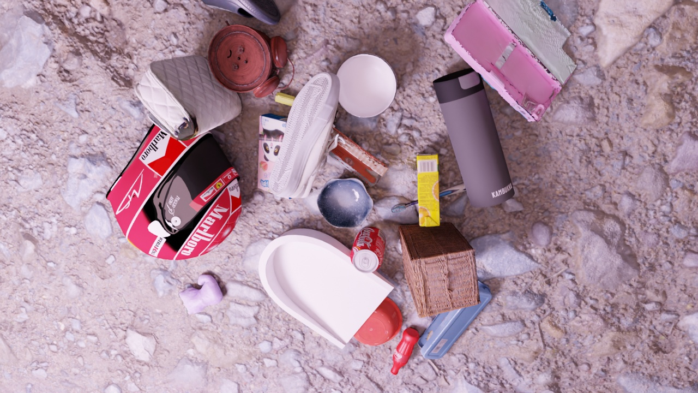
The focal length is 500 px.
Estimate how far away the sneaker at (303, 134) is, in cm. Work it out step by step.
Edge pixels: (326, 72), (288, 198)
True size across the view ≈ 24.1 cm
Apparent size = √((326 − 288)² + (198 − 72)²) = 132 px
Depth = focal length × true size ÷ apparent size = 500 × 24.1 ÷ 132 = 91.3 cm
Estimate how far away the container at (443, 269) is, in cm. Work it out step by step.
Edge pixels: (418, 224), (429, 316)
True size across the view ≈ 17.5 cm
Apparent size = √((429 − 418)² + (316 − 224)²) = 93 px
Depth = focal length × true size ÷ apparent size = 500 × 17.5 ÷ 93 = 94.1 cm
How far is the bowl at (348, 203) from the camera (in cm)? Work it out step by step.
Edge pixels: (316, 203), (373, 203)
True size across the view ≈ 11.3 cm
Apparent size = 373 − 316 = 57 px
Depth = focal length × true size ÷ apparent size = 500 × 11.3 ÷ 57 = 99.1 cm
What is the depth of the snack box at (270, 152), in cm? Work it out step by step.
Edge pixels: (274, 114), (263, 191)
True size across the view ≈ 15.2 cm
Apparent size = √((274 − 263)² + (191 − 114)²) = 78 px
Depth = focal length × true size ÷ apparent size = 500 × 15.2 ÷ 78 = 97.4 cm
